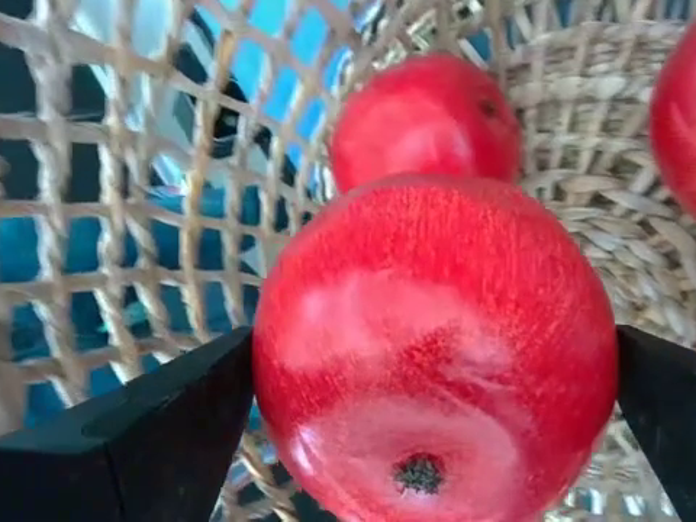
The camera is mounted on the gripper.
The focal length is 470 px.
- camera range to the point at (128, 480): 0.064 metres
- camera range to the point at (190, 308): 0.214 metres
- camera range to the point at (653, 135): 0.135 metres
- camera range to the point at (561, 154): 0.206 metres
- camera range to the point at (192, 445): 0.079 metres
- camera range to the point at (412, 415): 0.081 metres
